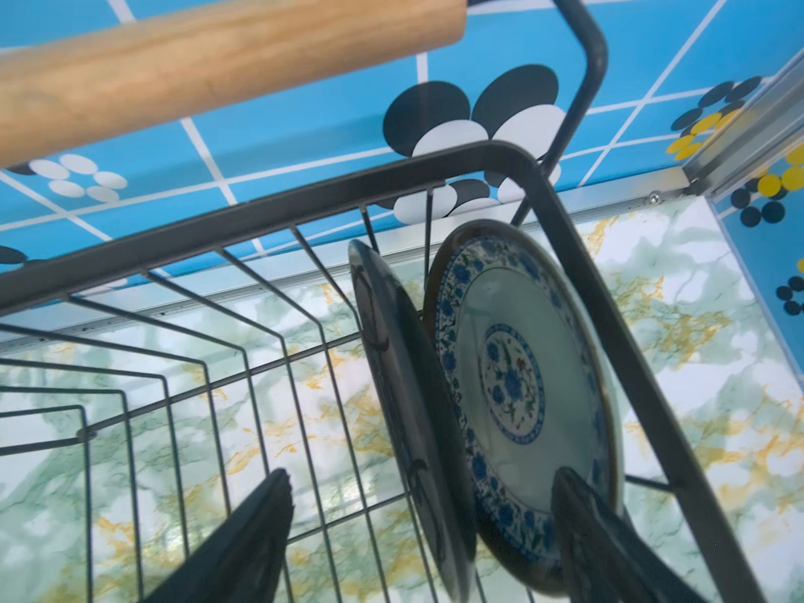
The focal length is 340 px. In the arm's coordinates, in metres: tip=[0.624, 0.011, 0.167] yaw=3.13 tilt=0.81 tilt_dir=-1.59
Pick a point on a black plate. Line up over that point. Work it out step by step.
Black plate: at (446, 499)
Going straight down, the gripper lands at: (412, 451)
Gap right in the image ≈ 0.009 m
Gap up in the image ≈ -0.003 m
Image right, in the arm's axes = (cos(yaw), sin(yaw)) = (cos(3.13), sin(3.13)) = (-1.000, 0.012)
Image up, in the arm's axes = (-sin(yaw), cos(yaw)) = (-0.012, -1.000)
Move = gap right × image right + gap up × image up = 0.009 × (-1.000, 0.012) + (-0.003) × (-0.012, -1.000) = (-0.009, 0.003) m
Target = tip + move = (0.624, 0.011) + (-0.009, 0.003) = (0.615, 0.014) m
Length of the move = √((-0.009)² + 0.003²) = 0.009 m
Already lined up (within 0.02 m)? 0.009 < 0.02, so yes
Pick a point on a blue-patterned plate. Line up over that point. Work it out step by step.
Blue-patterned plate: at (506, 321)
Going straight down, the gripper lands at: (412, 451)
Gap right in the image ≈ 0.042 m
Gap up in the image ≈ 0.058 m
Image right, in the arm's axes = (cos(yaw), sin(yaw)) = (cos(3.13), sin(3.13)) = (-1.000, 0.012)
Image up, in the arm's axes = (-sin(yaw), cos(yaw)) = (-0.012, -1.000)
Move = gap right × image right + gap up × image up = 0.042 × (-1.000, 0.012) + 0.058 × (-0.012, -1.000) = (-0.043, -0.057) m
Target = tip + move = (0.624, 0.011) + (-0.043, -0.057) = (0.581, -0.046) m
Length of the move = √((-0.043)² + (-0.057)²) = 0.071 m
Already lined up (within 0.02 m)? 0.071 ≥ 0.02, so no
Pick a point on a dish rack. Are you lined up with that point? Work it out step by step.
Dish rack: at (295, 206)
Going straight down, the gripper lands at: (412, 451)
Gap right in the image ≈ -0.039 m
Gap up in the image ≈ 0.078 m
Image right, in the arm's axes = (cos(yaw), sin(yaw)) = (cos(3.13), sin(3.13)) = (-1.000, 0.012)
Image up, in the arm's axes = (-sin(yaw), cos(yaw)) = (-0.012, -1.000)
Move = gap right × image right + gap up × image up = -0.039 × (-1.000, 0.012) + 0.078 × (-0.012, -1.000) = (0.038, -0.078) m
Target = tip + move = (0.624, 0.011) + (0.038, -0.078) = (0.662, -0.067) m
Length of the move = √(0.038² + (-0.078)²) = 0.087 m
Lined up (within 0.02 m)? 0.087 ≥ 0.02, so no
